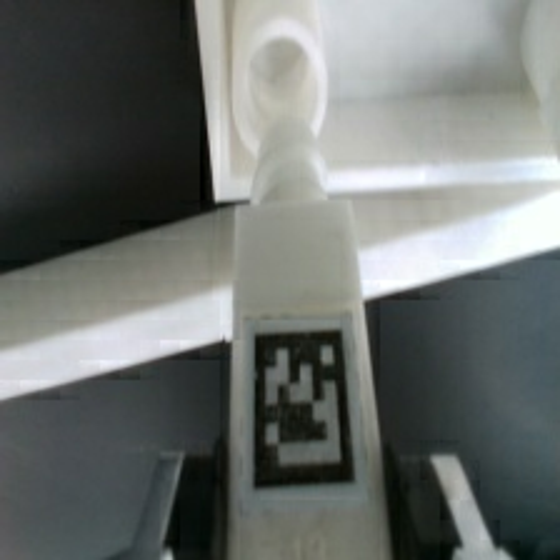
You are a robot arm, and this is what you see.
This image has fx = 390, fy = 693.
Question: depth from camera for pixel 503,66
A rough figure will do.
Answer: Maybe 0.17 metres.

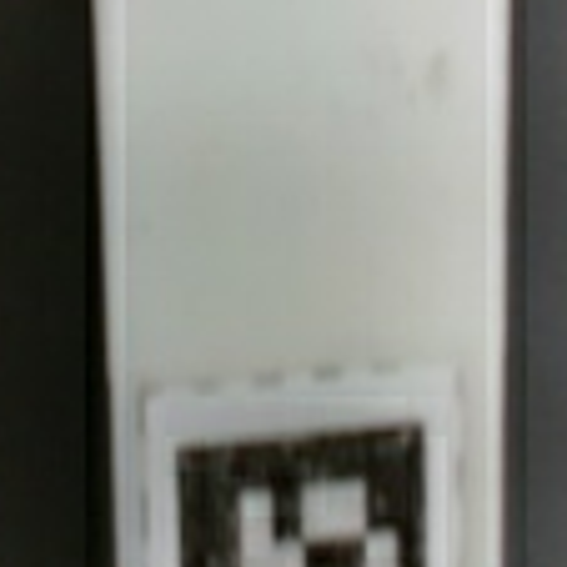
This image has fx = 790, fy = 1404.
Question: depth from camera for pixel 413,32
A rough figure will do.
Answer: Maybe 0.06 metres.

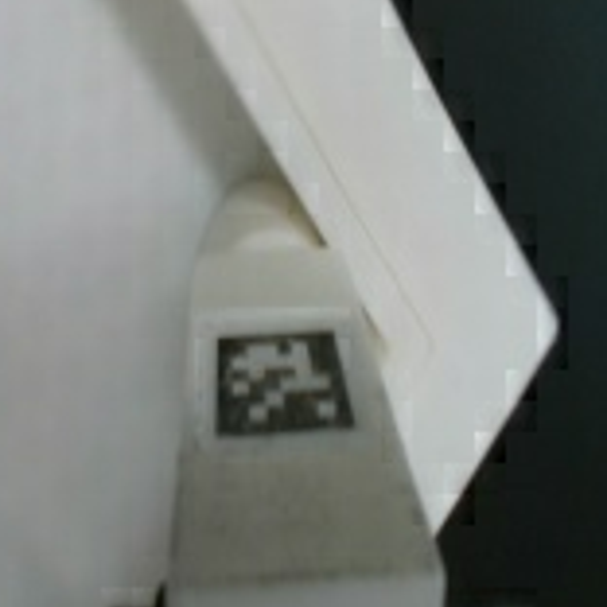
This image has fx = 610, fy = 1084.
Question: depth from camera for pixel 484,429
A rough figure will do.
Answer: Maybe 0.14 metres.

